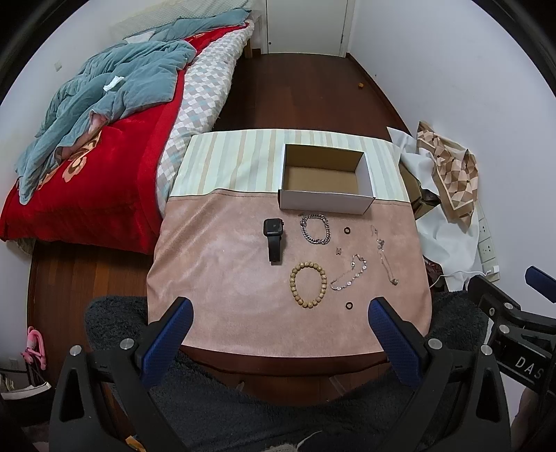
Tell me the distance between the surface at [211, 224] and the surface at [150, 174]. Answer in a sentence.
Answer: The actual distance between the surface at [211, 224] and the surface at [150, 174] is close to 0.202 m.
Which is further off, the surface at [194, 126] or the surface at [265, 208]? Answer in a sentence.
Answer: Out of the surface at [194, 126] and the surface at [265, 208], the one further from the camera is the surface at [194, 126].
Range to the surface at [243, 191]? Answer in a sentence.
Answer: From where the picture was taken, the surface at [243, 191] is about 0.448 m away.
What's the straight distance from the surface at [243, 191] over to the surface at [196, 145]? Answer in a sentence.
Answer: distance from the surface at [243, 191] to the surface at [196, 145] is roughly 0.217 m
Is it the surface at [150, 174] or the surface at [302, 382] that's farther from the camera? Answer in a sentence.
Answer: Given the surface at [150, 174] and the surface at [302, 382], the farther one from the lens is the surface at [302, 382].
